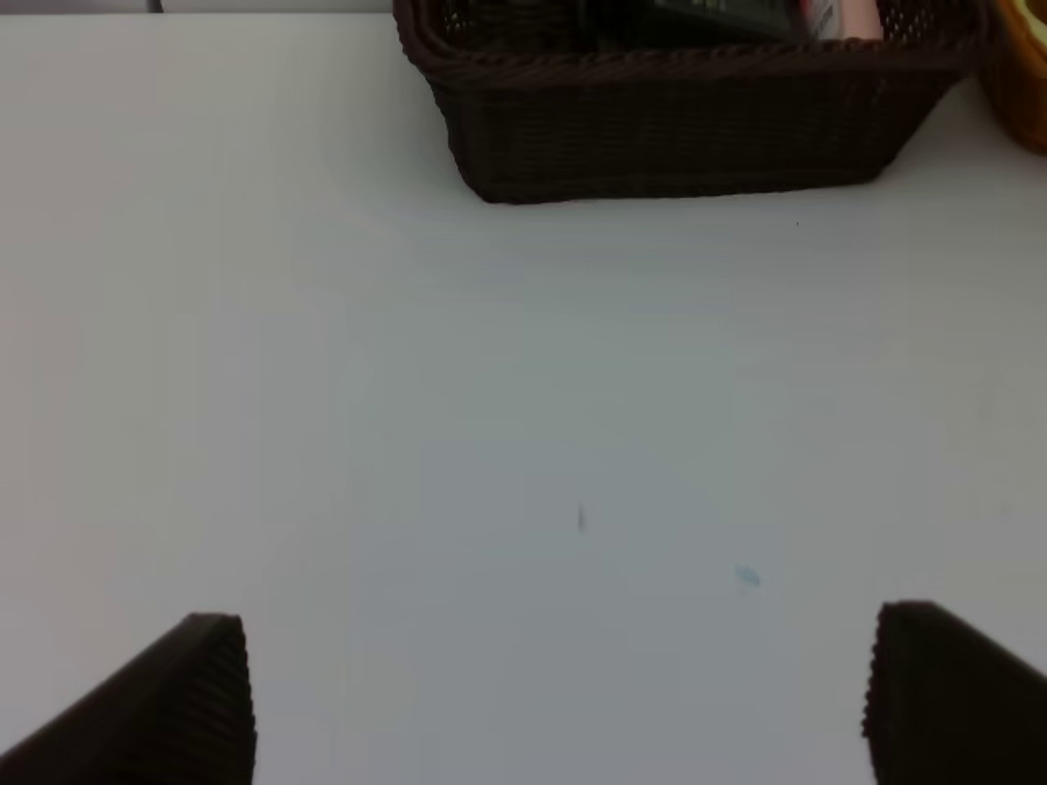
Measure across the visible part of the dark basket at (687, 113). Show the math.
Real span ≈ 25.1 cm
Edges: (437, 101), (936, 101)
Span in the image = 936 − 437 = 499 px
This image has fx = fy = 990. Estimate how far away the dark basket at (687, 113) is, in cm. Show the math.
Depth = focal length × real span / span in the image = 990 × 25.1 / 499 = 49.8 cm
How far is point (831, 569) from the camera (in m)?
0.42
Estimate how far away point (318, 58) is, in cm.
59.5
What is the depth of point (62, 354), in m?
0.46
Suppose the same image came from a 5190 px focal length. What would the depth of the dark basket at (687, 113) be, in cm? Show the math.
Depth = focal length × real span / span in the image = 5190 × 25.1 / 499 = 261.1 cm
